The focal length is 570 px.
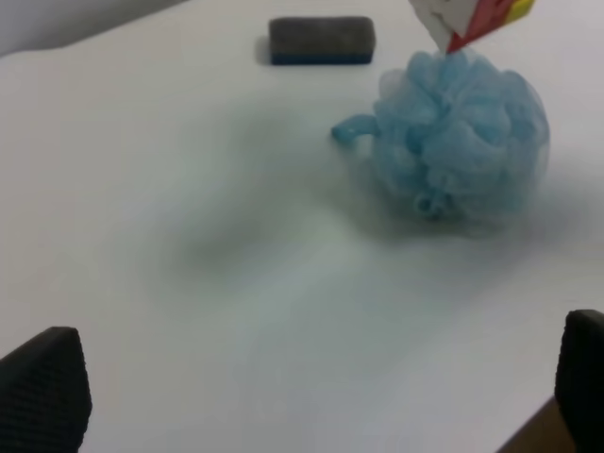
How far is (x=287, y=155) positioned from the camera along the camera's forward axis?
1.742 ft

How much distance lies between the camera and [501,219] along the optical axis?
481 millimetres

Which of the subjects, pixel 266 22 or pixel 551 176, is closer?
pixel 551 176

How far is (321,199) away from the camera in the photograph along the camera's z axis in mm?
499

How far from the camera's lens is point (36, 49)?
0.65 meters

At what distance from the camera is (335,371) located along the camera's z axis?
0.40 m

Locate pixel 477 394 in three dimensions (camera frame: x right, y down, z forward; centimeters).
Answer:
(11.6, 11.2, 39.2)

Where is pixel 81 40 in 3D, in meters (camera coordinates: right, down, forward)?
(-0.258, -0.217, 0.671)

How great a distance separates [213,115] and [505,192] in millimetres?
281

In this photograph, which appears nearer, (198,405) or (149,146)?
(198,405)

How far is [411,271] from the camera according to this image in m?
0.45

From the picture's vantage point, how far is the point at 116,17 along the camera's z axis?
680mm

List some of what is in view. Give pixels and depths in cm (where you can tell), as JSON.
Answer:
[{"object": "flat grey eraser block", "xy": [320, 40], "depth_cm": 60.6}, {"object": "cube", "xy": [472, 16]}, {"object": "mesh puff", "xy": [458, 137]}]

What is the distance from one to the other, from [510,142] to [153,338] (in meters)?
0.30

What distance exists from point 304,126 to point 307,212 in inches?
4.17

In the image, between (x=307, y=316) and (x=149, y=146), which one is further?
(x=149, y=146)

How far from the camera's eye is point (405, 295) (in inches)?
17.35

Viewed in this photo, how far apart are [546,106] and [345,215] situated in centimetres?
25.0
